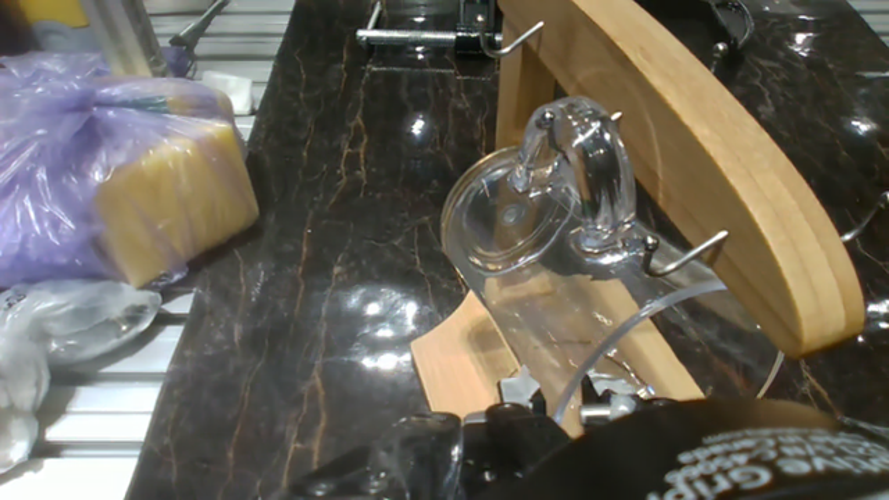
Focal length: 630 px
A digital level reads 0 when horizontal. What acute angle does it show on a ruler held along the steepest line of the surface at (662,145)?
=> 87 degrees
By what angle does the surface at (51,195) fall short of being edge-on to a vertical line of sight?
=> 43 degrees
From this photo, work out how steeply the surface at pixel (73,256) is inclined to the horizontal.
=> 70 degrees
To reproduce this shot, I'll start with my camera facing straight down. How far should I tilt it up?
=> 42 degrees
